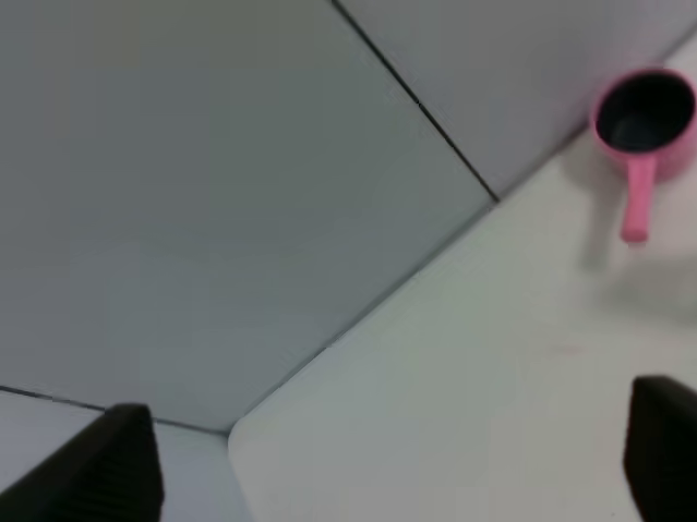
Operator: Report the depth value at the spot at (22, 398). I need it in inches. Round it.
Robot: 24 in
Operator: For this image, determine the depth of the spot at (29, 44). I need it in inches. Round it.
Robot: 16 in
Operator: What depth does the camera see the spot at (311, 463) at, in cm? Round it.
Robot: 72 cm
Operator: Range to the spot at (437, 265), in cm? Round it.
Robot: 75 cm
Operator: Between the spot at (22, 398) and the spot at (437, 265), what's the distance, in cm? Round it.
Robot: 44 cm
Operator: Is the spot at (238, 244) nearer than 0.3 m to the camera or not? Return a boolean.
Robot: false
